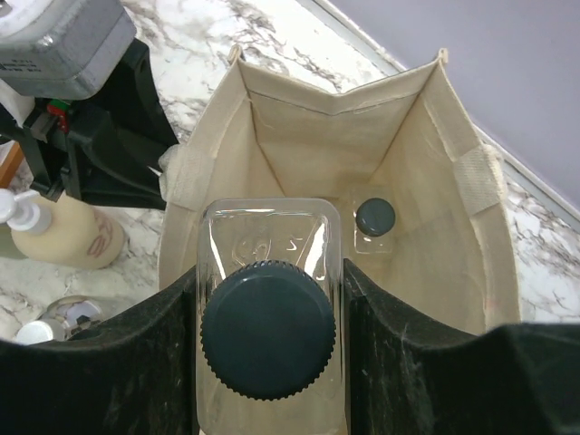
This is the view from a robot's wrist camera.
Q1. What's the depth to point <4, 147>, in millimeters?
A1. 498 mm

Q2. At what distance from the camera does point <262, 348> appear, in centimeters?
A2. 8.8 cm

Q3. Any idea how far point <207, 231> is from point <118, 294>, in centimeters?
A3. 41.8 cm

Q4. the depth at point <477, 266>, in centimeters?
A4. 23.5 cm

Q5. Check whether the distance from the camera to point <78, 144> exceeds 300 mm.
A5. No

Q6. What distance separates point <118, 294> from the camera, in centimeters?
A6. 46.6 cm

